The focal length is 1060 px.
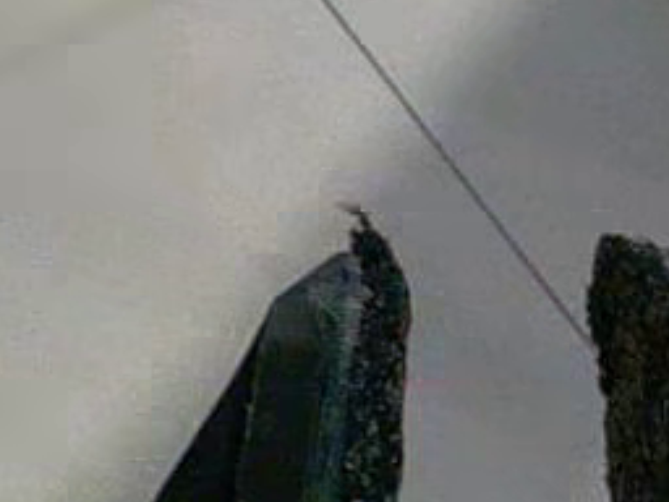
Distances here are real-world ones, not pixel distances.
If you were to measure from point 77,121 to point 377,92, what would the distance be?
243 mm

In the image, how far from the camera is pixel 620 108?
866mm

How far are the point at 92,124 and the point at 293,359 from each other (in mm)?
792

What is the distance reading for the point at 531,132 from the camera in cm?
85.7

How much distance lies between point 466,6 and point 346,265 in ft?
2.718

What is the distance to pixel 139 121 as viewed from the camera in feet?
2.785

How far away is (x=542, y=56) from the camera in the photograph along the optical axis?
2.882 ft

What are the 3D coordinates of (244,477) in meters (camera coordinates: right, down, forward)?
(-0.006, 0.016, 0.077)

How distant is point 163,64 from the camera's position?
86.5 centimetres

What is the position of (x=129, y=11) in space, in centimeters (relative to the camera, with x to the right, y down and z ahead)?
(-17.0, -20.3, 87.8)

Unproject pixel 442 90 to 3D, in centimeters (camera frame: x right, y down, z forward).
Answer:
(9.3, -13.7, 86.6)

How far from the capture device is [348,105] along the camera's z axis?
0.860 metres

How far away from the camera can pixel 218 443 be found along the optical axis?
8.2 centimetres

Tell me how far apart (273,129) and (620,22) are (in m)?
0.320

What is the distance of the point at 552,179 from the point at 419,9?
0.188 meters

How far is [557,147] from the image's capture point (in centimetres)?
85.3

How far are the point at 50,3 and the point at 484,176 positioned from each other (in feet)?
1.274

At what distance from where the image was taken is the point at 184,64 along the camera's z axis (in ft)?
2.840
